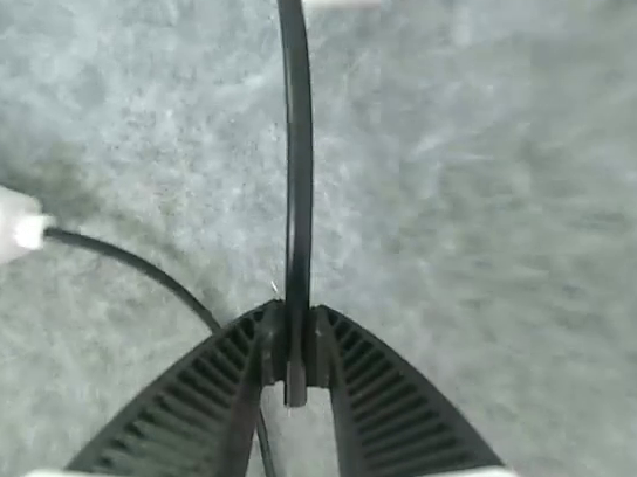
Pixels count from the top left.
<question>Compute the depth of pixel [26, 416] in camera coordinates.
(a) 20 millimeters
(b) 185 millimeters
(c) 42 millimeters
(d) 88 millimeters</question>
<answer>b</answer>
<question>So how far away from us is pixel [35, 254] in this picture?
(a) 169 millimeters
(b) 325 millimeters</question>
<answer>a</answer>
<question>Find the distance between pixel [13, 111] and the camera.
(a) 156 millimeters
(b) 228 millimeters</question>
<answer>a</answer>
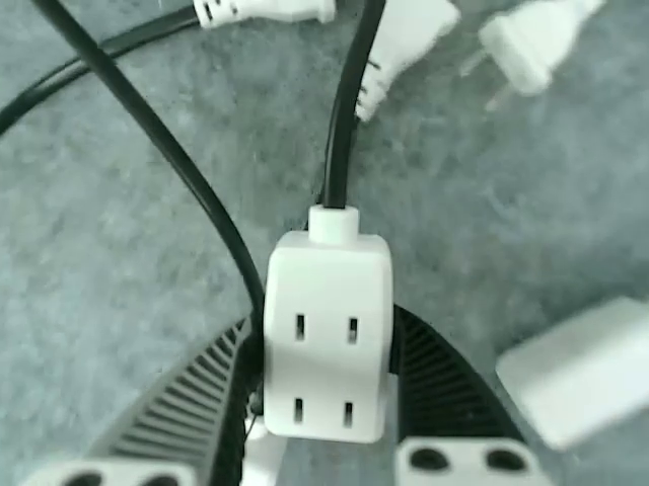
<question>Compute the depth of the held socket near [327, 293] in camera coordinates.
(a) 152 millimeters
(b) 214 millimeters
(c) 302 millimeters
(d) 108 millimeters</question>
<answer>d</answer>
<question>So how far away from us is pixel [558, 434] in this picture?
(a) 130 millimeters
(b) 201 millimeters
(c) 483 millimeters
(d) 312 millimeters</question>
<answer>a</answer>
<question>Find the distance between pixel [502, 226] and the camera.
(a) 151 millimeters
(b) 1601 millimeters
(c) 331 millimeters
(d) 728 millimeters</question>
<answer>a</answer>
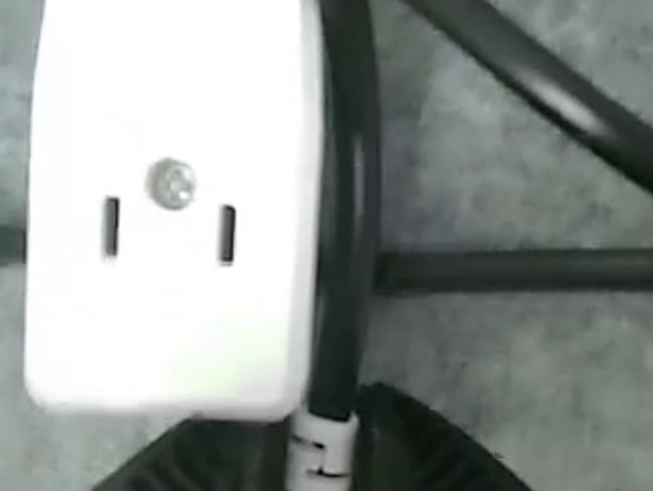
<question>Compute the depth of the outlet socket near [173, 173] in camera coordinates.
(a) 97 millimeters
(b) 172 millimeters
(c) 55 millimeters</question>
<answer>a</answer>
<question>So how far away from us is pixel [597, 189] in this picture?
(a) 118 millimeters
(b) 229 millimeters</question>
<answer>a</answer>
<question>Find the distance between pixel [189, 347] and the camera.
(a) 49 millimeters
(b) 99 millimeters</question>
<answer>b</answer>
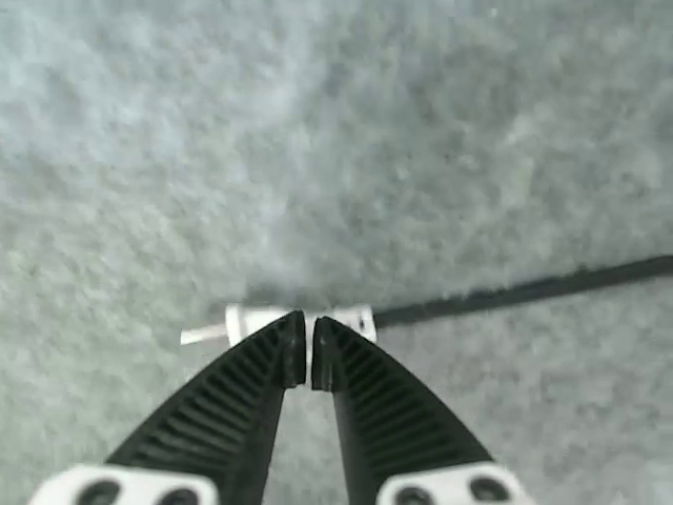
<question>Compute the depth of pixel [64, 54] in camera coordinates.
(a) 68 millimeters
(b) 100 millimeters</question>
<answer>b</answer>
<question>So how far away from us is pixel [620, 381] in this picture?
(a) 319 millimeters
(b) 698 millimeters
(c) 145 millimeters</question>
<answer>c</answer>
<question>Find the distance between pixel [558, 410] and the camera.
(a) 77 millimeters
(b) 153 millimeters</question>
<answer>b</answer>
